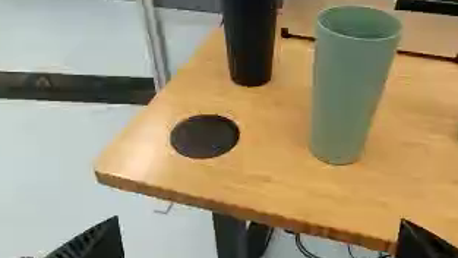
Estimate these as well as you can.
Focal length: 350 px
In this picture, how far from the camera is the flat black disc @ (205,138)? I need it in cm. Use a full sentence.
The flat black disc @ (205,138) has a depth from the camera of 46.7 cm.
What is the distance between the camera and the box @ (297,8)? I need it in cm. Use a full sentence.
Looking through the camera, the box @ (297,8) is about 66.6 cm away.
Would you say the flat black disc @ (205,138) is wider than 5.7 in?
No
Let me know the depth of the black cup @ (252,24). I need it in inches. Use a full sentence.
Seen from the camera, the black cup @ (252,24) lies at a depth of 19.4 in.
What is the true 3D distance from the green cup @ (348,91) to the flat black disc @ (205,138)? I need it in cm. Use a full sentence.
The vector from the green cup @ (348,91) to the flat black disc @ (205,138) has a length of 20.3 cm.
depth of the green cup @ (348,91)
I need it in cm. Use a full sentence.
In this image, the depth of the green cup @ (348,91) is roughly 35.7 cm.
